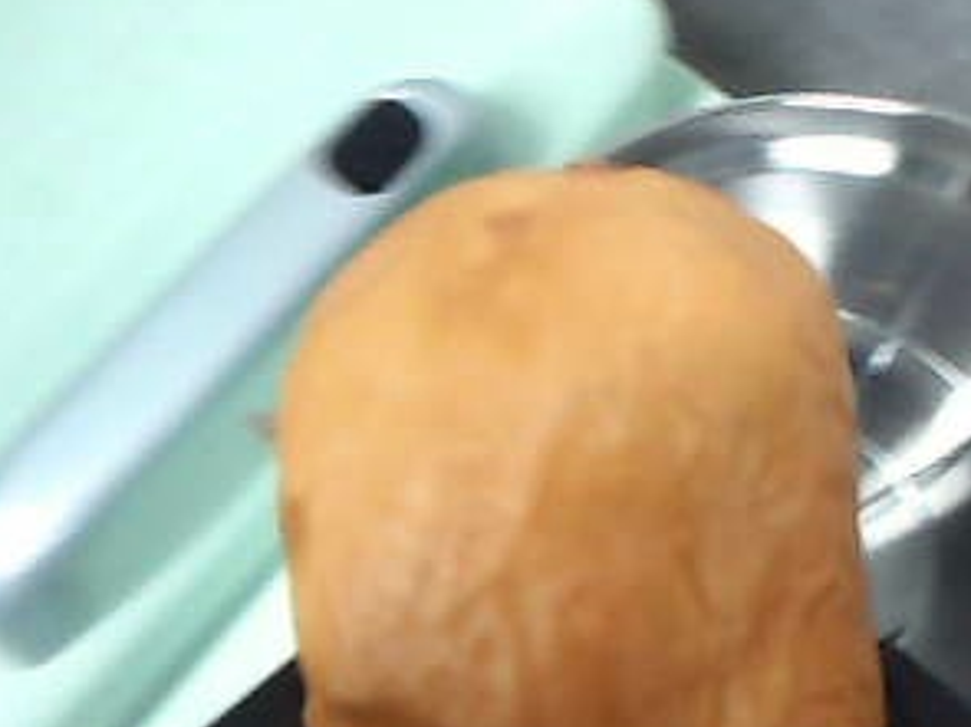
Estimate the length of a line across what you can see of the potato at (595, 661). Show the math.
Physical size ≈ 3.9 cm
Edge pixels: (304, 681), (875, 642)
Apparent size = √((875 − 304)² + (681 − 642)²) = 572 px
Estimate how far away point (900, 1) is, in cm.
45.3
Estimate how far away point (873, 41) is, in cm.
44.8
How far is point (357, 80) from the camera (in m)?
0.34
